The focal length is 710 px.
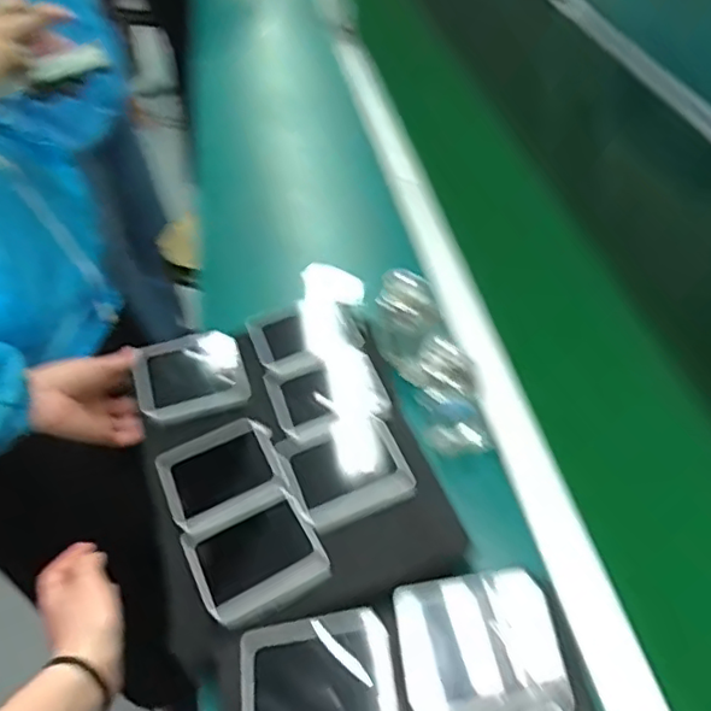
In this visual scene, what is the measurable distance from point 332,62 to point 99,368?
1251mm

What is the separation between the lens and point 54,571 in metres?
0.545

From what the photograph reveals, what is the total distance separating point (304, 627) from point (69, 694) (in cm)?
15.9

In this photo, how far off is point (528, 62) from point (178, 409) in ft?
4.818

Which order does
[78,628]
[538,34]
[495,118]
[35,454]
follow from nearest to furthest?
[78,628]
[35,454]
[538,34]
[495,118]

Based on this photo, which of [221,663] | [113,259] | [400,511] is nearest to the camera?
[221,663]

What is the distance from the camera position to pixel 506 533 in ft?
2.083

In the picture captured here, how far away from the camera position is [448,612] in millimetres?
490

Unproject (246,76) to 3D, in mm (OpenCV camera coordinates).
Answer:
(-247, -632, 1600)

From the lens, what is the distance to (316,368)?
735mm

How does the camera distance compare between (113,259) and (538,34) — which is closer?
(113,259)

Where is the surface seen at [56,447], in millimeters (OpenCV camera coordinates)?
(-401, 124, 942)

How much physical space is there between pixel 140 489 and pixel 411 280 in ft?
1.804

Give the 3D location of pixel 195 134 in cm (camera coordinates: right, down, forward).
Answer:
(-35.8, -49.5, 158.0)

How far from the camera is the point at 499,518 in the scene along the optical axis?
2.112 feet

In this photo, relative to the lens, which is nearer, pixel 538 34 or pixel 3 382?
pixel 3 382

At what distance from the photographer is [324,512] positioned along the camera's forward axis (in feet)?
2.010

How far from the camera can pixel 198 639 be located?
0.573 m

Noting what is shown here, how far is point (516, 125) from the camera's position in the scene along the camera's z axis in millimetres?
1947

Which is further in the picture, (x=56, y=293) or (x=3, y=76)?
(x=56, y=293)

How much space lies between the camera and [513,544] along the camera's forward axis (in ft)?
2.063

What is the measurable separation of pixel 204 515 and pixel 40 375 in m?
0.226

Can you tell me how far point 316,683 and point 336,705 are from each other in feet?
0.067
